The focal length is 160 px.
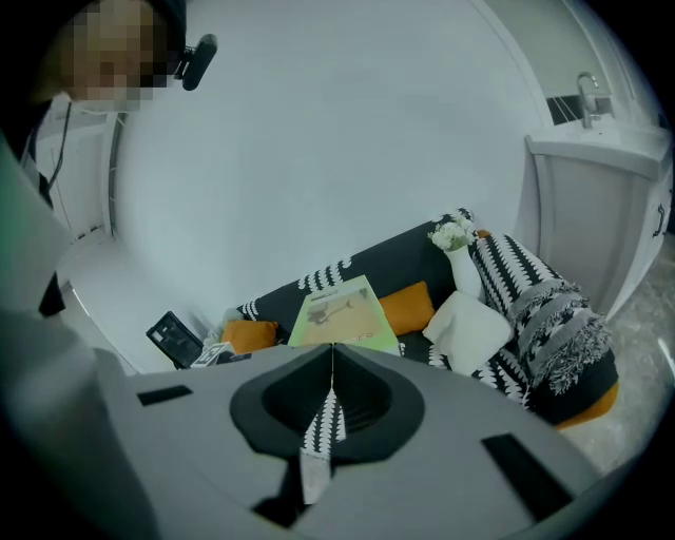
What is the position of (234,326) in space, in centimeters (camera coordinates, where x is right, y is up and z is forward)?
(-64.7, -36.2, 86.4)

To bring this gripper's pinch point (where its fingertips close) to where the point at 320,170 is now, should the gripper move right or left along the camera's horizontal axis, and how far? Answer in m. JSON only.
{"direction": "left", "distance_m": 0.060}

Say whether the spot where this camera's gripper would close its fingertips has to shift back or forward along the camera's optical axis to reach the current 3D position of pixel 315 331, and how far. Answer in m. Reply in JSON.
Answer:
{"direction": "forward", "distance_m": 0.147}

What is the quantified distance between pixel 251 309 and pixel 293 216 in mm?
751

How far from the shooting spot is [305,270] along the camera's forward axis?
2.562 ft

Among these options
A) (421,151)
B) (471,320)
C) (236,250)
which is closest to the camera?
(471,320)

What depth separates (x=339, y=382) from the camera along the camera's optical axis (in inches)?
3.67

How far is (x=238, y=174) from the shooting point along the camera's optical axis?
1.948 ft

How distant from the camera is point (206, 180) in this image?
0.632 meters

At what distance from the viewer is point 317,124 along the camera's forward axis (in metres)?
0.445

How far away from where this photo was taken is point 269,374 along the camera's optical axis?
64 mm

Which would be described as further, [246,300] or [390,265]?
[246,300]

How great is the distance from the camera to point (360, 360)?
0.263ft

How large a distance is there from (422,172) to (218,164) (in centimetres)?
88.1

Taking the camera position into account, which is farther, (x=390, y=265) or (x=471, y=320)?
(x=390, y=265)

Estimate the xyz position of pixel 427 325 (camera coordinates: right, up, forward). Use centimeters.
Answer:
(28.8, -18.3, 45.9)

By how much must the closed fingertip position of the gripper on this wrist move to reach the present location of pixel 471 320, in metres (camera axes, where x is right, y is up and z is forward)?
(0.351, -0.080, 0.223)

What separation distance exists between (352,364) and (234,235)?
0.935 meters

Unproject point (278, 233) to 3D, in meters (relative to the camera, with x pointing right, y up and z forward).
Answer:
(-0.276, 0.163, 0.709)

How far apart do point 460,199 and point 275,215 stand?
0.745 metres

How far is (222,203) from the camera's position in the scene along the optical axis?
0.688 meters

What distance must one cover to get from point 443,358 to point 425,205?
1.653 feet

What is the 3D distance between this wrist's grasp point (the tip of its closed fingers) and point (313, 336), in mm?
149

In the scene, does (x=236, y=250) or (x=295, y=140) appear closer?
(x=295, y=140)

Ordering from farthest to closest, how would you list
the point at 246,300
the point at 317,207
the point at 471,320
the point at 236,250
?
the point at 246,300 → the point at 236,250 → the point at 317,207 → the point at 471,320

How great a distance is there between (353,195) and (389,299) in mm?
406

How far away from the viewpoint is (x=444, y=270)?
513 millimetres
